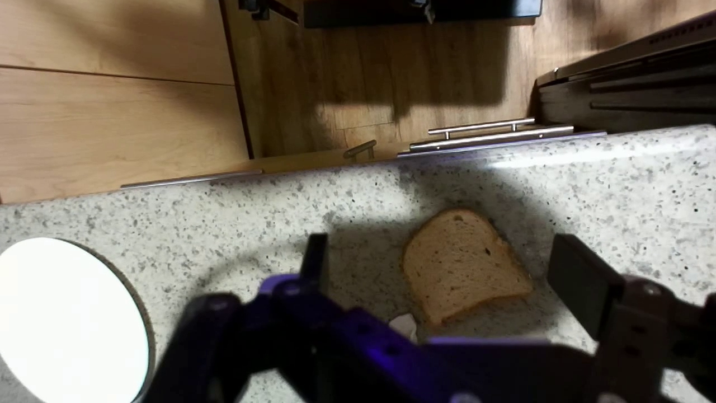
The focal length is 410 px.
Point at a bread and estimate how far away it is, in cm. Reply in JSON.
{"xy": [463, 270], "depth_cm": 35.0}
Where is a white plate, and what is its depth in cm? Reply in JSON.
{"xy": [73, 331], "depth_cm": 47.6}
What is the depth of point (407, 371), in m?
0.077
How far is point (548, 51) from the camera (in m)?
1.025
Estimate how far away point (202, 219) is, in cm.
42.0
